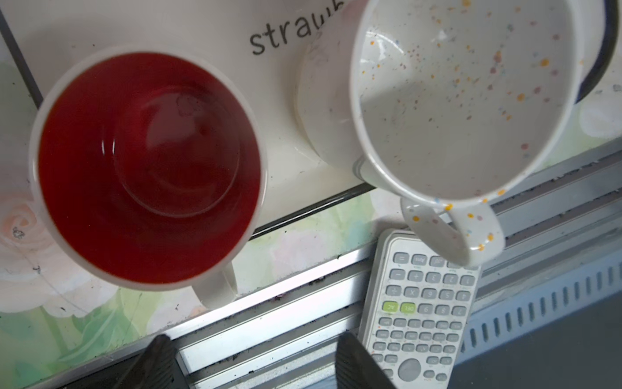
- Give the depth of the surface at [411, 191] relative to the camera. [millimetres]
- Depth: 116 mm.
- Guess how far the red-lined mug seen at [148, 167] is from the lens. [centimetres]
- It's 16.6 cm away.
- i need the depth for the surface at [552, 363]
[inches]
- The surface at [552, 363] sits about 12.2 in away.
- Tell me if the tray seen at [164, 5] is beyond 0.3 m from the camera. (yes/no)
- No.
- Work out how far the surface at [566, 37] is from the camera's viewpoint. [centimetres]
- It's 12.5 cm away.
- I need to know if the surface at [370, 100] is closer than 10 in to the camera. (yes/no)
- Yes.
